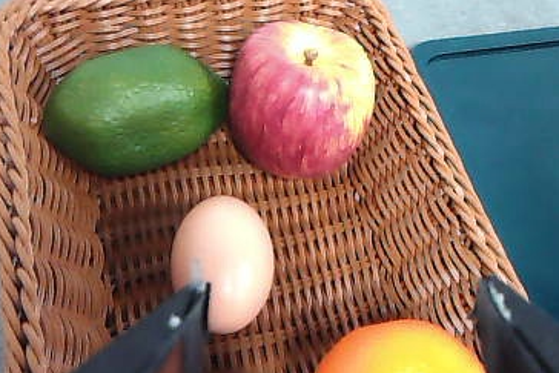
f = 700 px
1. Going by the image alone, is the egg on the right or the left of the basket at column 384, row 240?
left
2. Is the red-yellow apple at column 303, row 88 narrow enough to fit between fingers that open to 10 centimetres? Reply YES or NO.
YES
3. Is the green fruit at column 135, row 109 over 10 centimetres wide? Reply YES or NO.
NO
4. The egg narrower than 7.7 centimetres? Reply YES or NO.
YES
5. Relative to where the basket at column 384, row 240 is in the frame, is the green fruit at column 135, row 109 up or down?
up
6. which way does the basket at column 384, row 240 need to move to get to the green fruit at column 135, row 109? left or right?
left
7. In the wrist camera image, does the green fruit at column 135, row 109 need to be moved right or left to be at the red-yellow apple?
right
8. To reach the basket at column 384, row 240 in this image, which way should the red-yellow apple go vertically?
down
